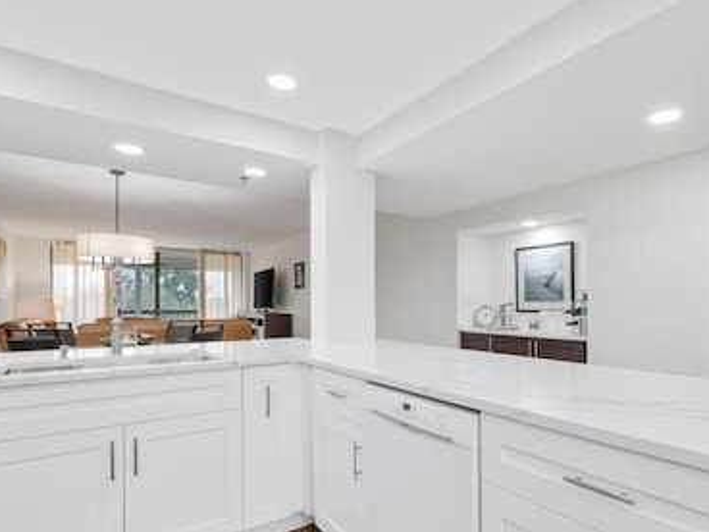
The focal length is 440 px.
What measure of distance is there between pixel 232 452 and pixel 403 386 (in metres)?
1.02

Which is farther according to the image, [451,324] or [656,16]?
[451,324]

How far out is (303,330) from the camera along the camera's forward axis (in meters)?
7.87

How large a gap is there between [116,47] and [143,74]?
0.71ft

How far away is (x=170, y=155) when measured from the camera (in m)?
2.81

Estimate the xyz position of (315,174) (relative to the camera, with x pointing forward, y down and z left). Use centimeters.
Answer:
(299, -57, 22)

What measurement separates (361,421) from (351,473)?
0.84ft

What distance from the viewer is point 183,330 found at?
5.68 metres

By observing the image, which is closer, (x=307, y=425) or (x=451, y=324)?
(x=307, y=425)

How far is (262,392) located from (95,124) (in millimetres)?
1526

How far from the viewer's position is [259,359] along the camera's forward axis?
2.15 metres

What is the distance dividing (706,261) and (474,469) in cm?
241

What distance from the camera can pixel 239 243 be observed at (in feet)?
30.4

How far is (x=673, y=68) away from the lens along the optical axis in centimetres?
163

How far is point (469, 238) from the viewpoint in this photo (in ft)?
16.3

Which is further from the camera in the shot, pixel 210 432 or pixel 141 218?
pixel 141 218

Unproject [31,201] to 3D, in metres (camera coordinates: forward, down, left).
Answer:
(5.82, -0.71, 3.70)

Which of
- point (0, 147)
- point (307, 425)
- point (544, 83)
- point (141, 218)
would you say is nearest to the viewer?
point (544, 83)

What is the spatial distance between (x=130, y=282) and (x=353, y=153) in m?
8.11

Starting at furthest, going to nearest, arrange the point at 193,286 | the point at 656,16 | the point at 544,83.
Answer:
the point at 193,286
the point at 544,83
the point at 656,16

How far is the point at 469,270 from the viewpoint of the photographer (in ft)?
16.2

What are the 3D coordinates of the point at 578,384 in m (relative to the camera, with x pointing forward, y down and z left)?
(1.32, 0.38, -0.73)

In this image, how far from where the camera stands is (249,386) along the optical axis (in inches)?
83.3
